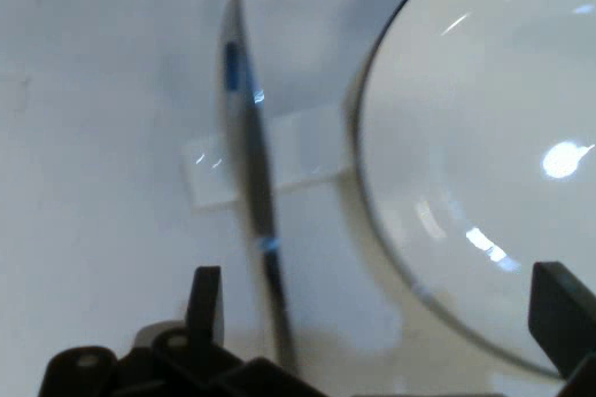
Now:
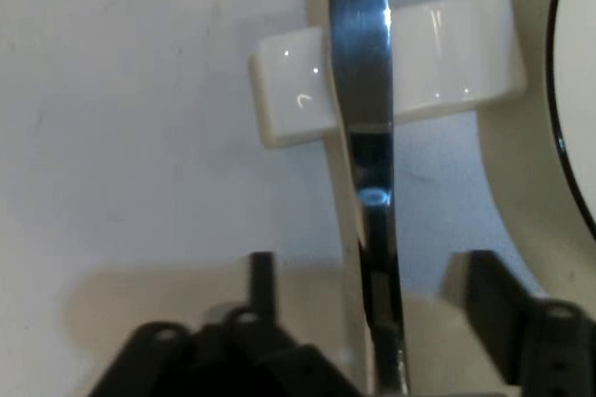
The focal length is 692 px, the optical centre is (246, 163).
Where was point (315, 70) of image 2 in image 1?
[222, 161]
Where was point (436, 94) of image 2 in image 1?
[302, 174]
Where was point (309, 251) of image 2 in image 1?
[224, 285]
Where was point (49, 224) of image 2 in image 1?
[48, 276]
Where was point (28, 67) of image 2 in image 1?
[30, 168]
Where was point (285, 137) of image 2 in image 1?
[204, 207]
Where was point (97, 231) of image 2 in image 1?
[80, 279]
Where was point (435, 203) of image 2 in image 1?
[307, 248]
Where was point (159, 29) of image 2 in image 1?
[118, 137]
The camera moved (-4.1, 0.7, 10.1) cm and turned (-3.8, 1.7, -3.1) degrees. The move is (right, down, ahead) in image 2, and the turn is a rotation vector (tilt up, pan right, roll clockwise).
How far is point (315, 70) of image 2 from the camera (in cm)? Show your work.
In image 1: (222, 161)
Lens distortion: small
With the camera's turn undone = (222, 161) rotated by (3.8, -1.7, 3.1) degrees = (203, 113)
Parallax in x = 203 − 315 = -112 px
Pixels from centre = 203 − 246 = -43 px
Depth = (focal length × move right − pixels from centre × move ahead) ÷ parallax = (692 × (-4.1) − (-43) × 10.1) ÷ (-112) = (-2837.2 − (-434.3)) ÷ (-112) = -2402.9 ÷ (-112) = 21.5 cm
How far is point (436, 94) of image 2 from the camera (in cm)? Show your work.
In image 1: (302, 174)
Lens distortion: small
With the camera's turn undone = (302, 174) rotated by (3.8, -1.7, 3.1) degrees = (282, 131)
Parallax in x = 282 − 436 = -154 px
Pixels from centre = 282 − 246 = 36 px
Depth = (focal length × move right − pixels from centre × move ahead) ÷ parallax = (692 × (-4.1) − 36 × 10.1) ÷ (-154) = (-2837.2 − 363.6) ÷ (-154) = -3200.8 ÷ (-154) = 20.8 cm
